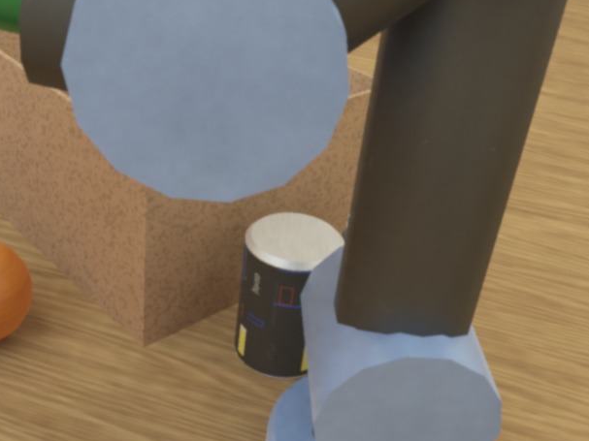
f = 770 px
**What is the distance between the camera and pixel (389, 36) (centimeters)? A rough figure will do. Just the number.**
36

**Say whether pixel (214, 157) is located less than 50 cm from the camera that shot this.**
Yes.

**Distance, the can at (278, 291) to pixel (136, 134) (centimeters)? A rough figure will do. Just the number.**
27

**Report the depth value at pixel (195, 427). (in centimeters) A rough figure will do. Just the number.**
54

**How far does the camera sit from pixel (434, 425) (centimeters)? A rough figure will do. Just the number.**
43

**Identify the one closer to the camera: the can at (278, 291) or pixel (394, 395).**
pixel (394, 395)

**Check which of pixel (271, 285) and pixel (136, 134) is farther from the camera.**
pixel (271, 285)

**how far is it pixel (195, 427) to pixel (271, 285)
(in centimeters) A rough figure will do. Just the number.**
11

